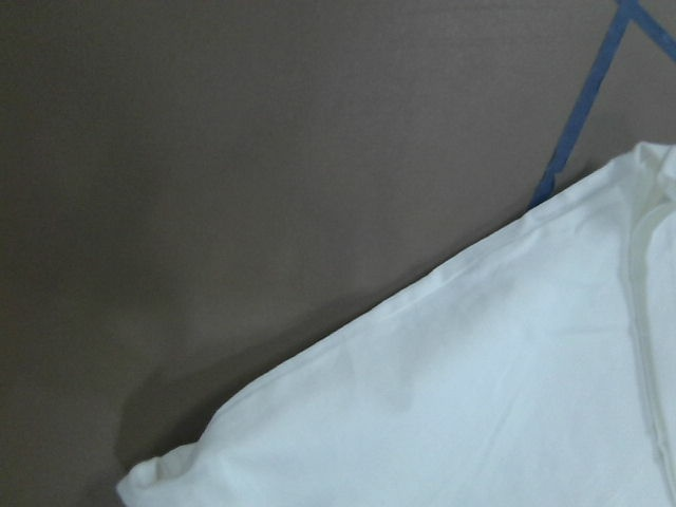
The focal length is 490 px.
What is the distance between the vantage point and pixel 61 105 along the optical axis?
156 millimetres

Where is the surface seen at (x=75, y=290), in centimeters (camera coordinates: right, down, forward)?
(-8.6, 1.1, 16.1)

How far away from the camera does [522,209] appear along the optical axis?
0.220 meters

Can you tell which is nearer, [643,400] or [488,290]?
[488,290]

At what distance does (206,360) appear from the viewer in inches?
6.99

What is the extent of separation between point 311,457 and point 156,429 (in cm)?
5.8

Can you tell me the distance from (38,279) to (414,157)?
14.3 cm

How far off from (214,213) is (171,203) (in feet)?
0.049

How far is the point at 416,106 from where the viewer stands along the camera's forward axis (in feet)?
0.653

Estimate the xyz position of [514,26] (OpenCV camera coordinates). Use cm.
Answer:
(7.6, -9.9, 21.2)

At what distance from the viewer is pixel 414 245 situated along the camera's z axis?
8.00 inches

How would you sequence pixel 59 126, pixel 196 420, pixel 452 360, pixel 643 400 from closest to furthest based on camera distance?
pixel 59 126
pixel 196 420
pixel 452 360
pixel 643 400

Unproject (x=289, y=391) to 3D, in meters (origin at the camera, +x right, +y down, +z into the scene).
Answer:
(-0.018, 0.051, 0.185)

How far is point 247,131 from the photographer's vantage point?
0.177 metres

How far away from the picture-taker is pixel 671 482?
10.44 inches

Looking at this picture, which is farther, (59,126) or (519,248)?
(519,248)

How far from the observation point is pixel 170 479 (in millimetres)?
169

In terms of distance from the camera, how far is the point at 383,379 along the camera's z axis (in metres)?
0.199

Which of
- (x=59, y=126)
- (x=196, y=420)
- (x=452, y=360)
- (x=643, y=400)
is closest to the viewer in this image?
(x=59, y=126)

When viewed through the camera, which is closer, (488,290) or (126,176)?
(126,176)

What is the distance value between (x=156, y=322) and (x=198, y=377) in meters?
0.025

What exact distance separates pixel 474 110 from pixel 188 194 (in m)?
0.123

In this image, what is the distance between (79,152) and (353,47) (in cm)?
10.5
